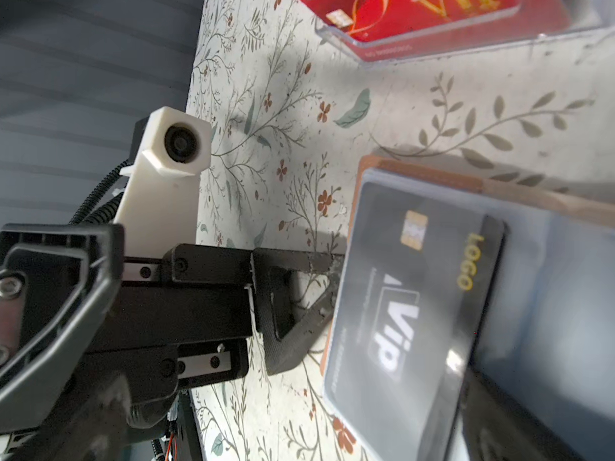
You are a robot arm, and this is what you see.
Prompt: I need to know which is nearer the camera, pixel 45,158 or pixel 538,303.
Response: pixel 538,303

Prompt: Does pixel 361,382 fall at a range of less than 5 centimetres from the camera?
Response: no

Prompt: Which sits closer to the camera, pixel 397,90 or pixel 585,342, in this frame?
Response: pixel 585,342

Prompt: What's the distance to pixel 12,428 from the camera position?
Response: ~11.0 centimetres

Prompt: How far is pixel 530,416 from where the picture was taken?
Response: ~7.8 centimetres

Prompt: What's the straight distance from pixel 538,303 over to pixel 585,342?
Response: ~1.1 centimetres

